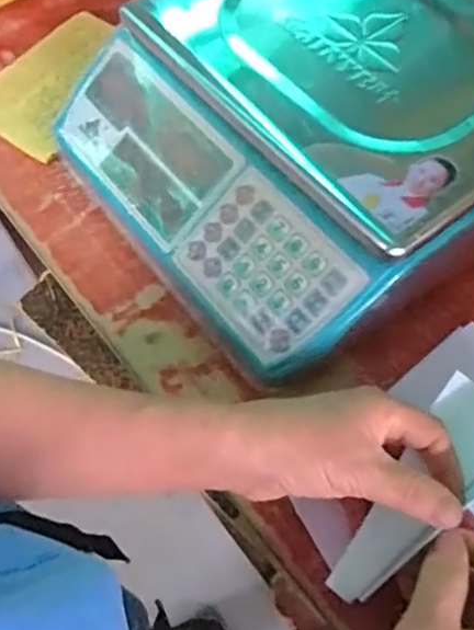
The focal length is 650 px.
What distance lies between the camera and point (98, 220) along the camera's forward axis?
52.9 centimetres

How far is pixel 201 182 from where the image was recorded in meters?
0.462

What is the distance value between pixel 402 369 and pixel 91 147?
0.288 m

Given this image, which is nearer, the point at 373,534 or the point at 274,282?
the point at 373,534

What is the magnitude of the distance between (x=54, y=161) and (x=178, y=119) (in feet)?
0.459

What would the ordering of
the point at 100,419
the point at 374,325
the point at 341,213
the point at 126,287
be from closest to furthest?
the point at 100,419 < the point at 341,213 < the point at 374,325 < the point at 126,287

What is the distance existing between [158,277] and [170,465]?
0.188m

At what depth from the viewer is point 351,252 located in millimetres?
401

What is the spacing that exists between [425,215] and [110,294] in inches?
9.52

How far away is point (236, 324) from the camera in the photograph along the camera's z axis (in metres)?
0.435

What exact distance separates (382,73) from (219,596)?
1006 millimetres

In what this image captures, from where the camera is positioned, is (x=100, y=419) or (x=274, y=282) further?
(x=274, y=282)

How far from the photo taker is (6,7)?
652 millimetres

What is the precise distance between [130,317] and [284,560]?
20.4cm

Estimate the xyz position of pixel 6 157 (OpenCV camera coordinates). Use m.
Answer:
(-0.195, -0.135, 0.565)

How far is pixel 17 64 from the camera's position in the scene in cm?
61.1

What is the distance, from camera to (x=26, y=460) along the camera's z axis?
336 millimetres

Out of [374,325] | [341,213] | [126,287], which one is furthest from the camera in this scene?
[126,287]

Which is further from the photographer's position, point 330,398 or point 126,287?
point 126,287

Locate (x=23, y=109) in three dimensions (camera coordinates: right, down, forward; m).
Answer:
(-0.186, -0.181, 0.580)

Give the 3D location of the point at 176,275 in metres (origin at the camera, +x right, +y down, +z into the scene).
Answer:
(-0.042, -0.028, 0.464)

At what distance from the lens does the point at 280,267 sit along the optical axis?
0.423 m

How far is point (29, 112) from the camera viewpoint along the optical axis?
57.9cm
